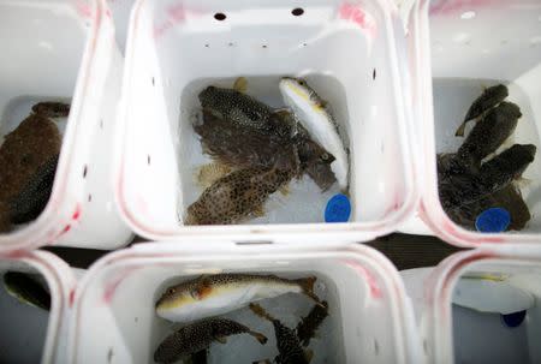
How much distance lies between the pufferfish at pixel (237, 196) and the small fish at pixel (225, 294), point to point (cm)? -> 15.3
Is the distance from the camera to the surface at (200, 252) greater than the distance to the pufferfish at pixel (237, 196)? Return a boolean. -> false
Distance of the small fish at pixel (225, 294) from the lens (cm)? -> 86.5
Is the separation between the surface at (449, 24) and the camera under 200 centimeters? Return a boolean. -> true
